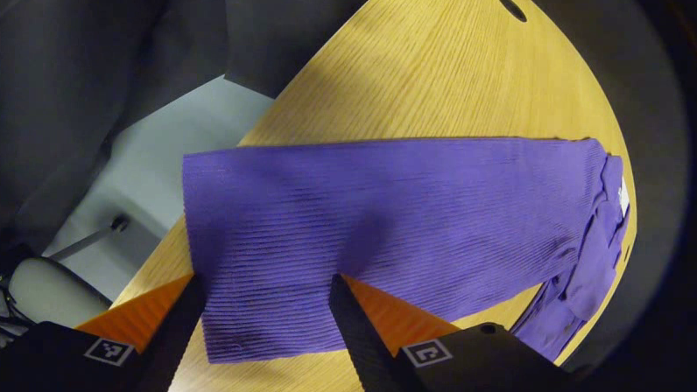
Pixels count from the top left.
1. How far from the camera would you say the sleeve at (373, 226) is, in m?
0.150 metres
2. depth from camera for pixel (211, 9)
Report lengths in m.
0.453 metres
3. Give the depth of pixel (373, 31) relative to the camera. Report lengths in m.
0.159 metres
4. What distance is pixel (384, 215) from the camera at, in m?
0.152 metres
